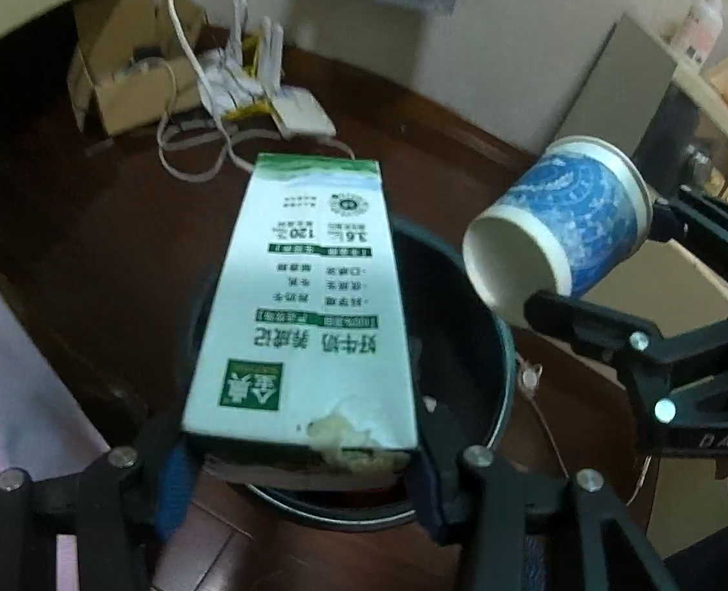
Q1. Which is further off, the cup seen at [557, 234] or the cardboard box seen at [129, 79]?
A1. The cardboard box

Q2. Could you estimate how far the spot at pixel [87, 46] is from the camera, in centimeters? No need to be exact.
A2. About 58cm

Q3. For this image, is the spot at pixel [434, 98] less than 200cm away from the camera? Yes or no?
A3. Yes

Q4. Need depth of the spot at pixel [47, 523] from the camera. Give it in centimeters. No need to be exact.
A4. About 5cm

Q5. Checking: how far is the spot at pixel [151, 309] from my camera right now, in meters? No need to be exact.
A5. About 0.48m

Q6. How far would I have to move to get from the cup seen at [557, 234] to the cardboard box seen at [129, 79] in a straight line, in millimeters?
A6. About 727mm

